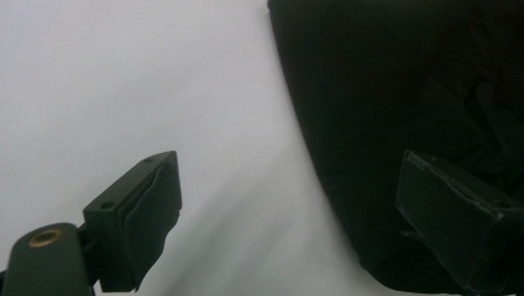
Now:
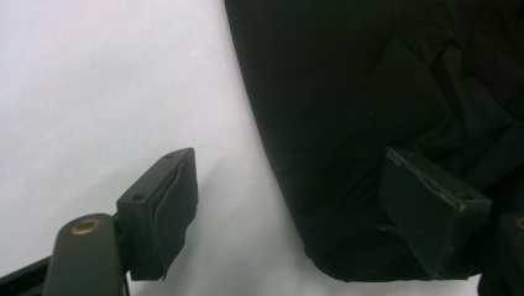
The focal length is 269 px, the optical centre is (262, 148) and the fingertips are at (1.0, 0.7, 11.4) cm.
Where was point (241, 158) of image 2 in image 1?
[291, 180]
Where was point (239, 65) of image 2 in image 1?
[291, 100]
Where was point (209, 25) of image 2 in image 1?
[262, 63]
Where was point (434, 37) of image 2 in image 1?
[466, 74]
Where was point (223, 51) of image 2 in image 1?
[275, 86]
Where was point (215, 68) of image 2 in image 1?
[269, 101]
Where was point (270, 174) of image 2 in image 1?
[321, 194]
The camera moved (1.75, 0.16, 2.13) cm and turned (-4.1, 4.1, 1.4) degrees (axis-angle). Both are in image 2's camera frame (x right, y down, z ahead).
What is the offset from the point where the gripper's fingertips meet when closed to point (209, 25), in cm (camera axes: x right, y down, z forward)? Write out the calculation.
Same point in image 1: (262, 63)
Lens distortion: small
Without the rotation = (262, 63) rotated by (4.1, -4.1, -1.4) degrees = (240, 41)
Parallax in x = 240 − 209 = 31 px
Pixels from centre = 240 − 262 = -22 px
Depth = (focal length × move right − pixels from centre × move ahead) ÷ parallax = (269 × 1.75 − (-22) × 2.13) ÷ 31 = (470.75 − (-46.86)) ÷ 31 = 517.61 ÷ 31 = 16.7 cm
Right of the camera = (x − centre x) × depth ÷ focal length = (209 − 262) × 16.7 ÷ 269 = -3.3 cm
Down from the camera = (y − centre y) × depth ÷ focal length = (25 − 148) × 16.7 ÷ 269 = -7.6 cm
Offset = (right, down, depth) − fingertips = (-3.3, -7.6, 16.7) − (1.0, 0.7, 11.4) = (-4.3, -8.3, 5.3) cm
Between the fingers? no
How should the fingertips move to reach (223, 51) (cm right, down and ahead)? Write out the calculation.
Same point in image 1: (275, 86)
Lens distortion: small
Without the rotation = (275, 86) rotated by (4.1, -4.1, -1.4) degrees = (254, 65)
Parallax in x = 254 − 223 = 31 px
Pixels from centre = 254 − 262 = -8 px
Depth = (focal length × move right − pixels from centre × move ahead) ÷ parallax = (269 × 1.75 − (-8) × 2.13) ÷ 31 = (470.75 − (-17.04)) ÷ 31 = 487.79 ÷ 31 = 15.7 cm
Right of the camera = (x − centre x) × depth ÷ focal length = (223 − 262) × 15.7 ÷ 269 = -2.3 cm
Down from the camera = (y − centre y) × depth ÷ focal length = (51 − 148) × 15.7 ÷ 269 = -5.7 cm
Offset = (right, down, depth) − fingertips = (-2.3, -5.7, 15.7) − (1.0, 0.7, 11.4) = (-3.3, -6.4, 4.3) cm
Between the fingers? no
